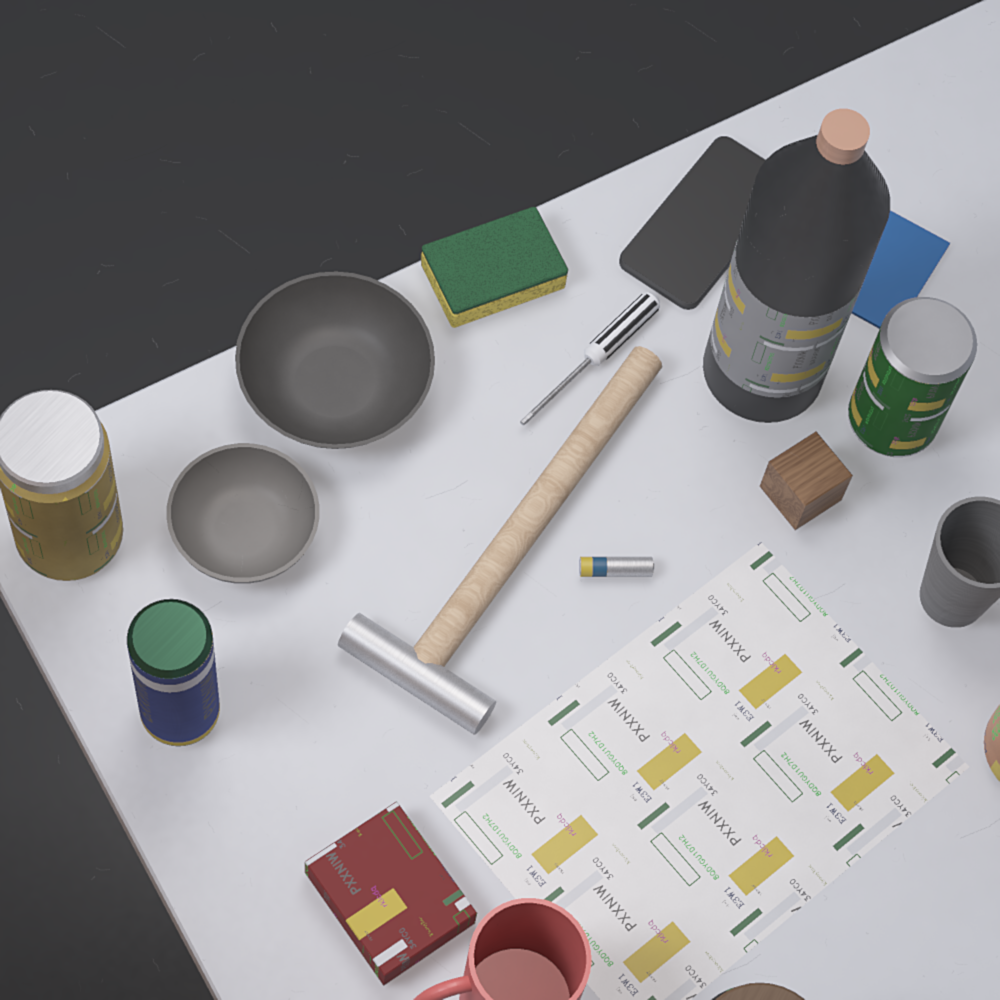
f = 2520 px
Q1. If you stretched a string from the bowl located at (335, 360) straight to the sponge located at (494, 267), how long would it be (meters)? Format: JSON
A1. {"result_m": 0.13}

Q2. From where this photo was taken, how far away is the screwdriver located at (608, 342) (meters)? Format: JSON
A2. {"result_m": 1.79}

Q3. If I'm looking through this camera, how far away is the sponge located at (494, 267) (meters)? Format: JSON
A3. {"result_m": 1.80}

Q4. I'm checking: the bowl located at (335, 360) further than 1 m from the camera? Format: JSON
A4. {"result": true}

